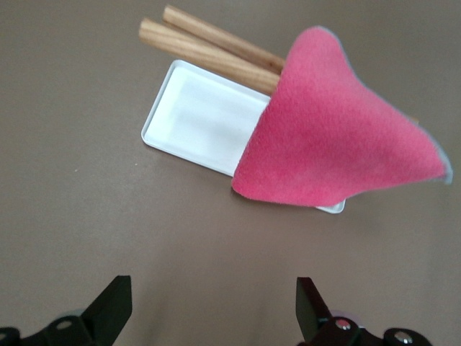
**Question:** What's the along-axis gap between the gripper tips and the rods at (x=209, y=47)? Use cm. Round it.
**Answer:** Approximately 3 cm.

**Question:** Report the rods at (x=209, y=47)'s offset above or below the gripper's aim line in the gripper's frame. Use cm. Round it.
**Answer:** Up by 14 cm.

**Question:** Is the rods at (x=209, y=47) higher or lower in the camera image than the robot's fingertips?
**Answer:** Higher.

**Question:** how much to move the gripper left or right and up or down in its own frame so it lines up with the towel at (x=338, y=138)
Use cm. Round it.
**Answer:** Right by 8 cm and up by 8 cm.

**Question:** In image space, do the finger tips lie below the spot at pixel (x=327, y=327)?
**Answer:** No.

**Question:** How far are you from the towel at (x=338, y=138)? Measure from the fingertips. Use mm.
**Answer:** Approximately 115 mm.

